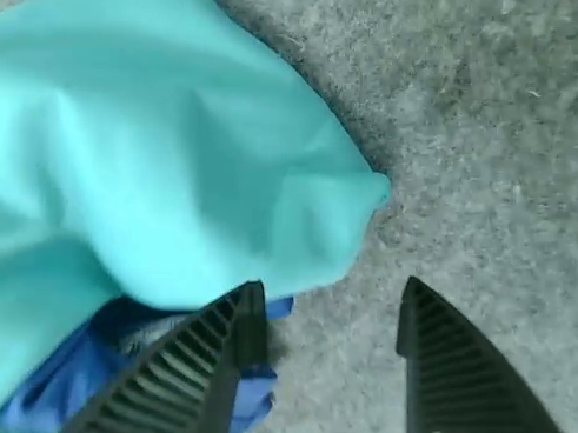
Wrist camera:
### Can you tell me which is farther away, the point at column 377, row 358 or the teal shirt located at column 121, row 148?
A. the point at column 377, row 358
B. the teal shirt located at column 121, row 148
A

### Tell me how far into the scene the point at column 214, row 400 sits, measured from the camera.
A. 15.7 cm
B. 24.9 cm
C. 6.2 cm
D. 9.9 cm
D

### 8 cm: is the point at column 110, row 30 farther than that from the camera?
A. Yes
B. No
A

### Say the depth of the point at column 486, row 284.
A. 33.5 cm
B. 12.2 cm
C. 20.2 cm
C

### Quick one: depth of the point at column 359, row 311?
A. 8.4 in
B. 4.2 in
A

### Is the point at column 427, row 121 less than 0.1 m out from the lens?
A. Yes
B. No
B

